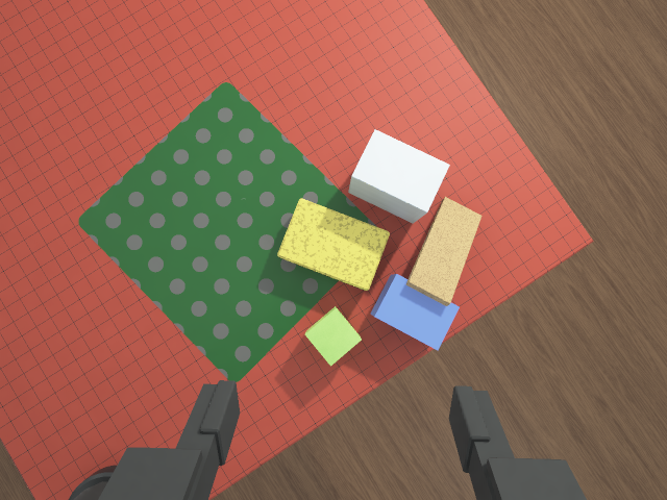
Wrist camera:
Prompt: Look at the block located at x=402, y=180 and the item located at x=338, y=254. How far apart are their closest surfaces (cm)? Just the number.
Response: 2.6

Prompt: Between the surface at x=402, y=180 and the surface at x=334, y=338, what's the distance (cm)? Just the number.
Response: 17.2

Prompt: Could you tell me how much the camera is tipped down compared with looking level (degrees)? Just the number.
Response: 85

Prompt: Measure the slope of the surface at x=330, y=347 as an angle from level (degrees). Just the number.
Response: 0

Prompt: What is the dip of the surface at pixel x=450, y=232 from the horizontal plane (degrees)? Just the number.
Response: 23

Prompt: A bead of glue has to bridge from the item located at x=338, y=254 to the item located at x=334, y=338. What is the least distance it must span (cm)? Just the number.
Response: 2.8

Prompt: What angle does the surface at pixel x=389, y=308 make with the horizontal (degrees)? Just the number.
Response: 0

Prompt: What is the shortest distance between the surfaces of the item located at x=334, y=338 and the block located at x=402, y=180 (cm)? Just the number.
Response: 12.3

